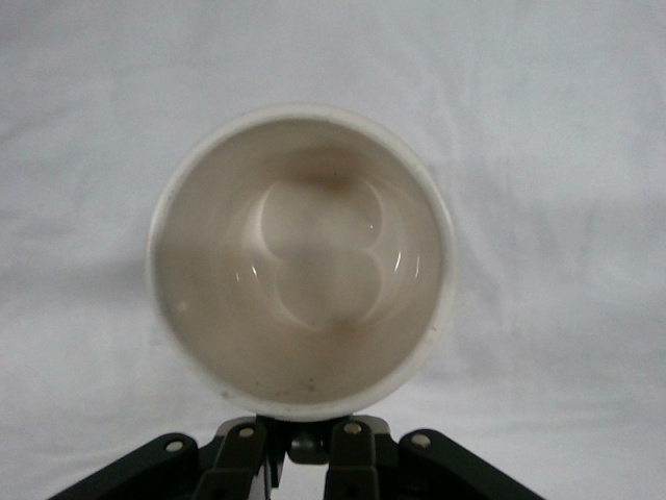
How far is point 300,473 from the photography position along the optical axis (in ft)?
0.877

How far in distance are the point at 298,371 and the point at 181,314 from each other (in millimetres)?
49

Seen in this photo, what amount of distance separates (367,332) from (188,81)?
0.638 feet

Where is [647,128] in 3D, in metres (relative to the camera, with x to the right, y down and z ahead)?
(0.172, -0.068, 0.220)

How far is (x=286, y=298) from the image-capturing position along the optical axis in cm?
19.5

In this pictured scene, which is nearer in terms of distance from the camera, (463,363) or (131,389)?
(463,363)

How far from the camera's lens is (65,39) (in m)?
0.266

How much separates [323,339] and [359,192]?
71 mm

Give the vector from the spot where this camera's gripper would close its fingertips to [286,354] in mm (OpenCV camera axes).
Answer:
(-10, -17, 4)

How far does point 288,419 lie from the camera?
13.0 cm

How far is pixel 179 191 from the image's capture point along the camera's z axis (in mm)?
133

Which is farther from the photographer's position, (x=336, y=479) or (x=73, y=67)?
(x=73, y=67)

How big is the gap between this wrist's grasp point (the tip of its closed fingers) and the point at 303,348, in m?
0.022

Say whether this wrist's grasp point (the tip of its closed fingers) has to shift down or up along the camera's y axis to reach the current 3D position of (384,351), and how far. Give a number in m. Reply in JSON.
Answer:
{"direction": "up", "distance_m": 0.021}

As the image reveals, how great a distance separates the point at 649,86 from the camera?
0.716 feet

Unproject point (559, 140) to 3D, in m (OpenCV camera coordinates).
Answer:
(0.126, -0.063, 0.224)

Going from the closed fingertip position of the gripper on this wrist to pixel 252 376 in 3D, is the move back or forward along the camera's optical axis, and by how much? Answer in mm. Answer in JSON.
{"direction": "back", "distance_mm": 21}

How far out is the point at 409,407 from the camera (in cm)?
24.6

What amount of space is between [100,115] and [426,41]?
0.216m

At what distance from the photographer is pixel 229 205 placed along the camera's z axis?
169 millimetres

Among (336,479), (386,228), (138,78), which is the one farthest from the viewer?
(138,78)

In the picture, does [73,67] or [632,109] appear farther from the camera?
[73,67]

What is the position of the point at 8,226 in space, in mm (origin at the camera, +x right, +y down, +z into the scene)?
(-237, -18, 289)

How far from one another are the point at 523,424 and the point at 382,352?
0.146m

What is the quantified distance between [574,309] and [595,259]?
31 millimetres

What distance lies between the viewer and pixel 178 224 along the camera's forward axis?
0.140 meters

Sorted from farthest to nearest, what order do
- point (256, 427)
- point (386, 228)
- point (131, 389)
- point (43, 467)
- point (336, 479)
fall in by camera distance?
point (43, 467) > point (131, 389) > point (386, 228) > point (256, 427) > point (336, 479)
